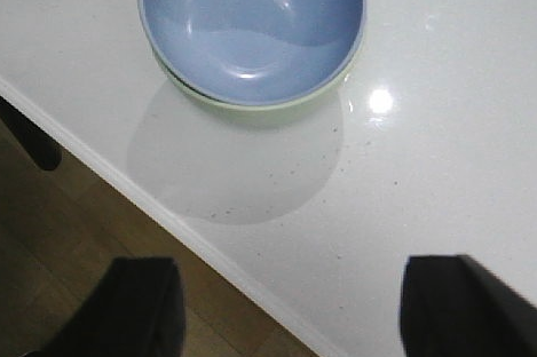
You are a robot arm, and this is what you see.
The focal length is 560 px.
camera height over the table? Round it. It's 33 centimeters up.
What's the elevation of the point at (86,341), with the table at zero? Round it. Its height is 24 centimeters.
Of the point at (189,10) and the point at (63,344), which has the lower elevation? It's the point at (189,10).
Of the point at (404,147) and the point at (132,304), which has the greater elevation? The point at (132,304) is higher.
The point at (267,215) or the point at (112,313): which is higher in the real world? The point at (112,313) is higher.
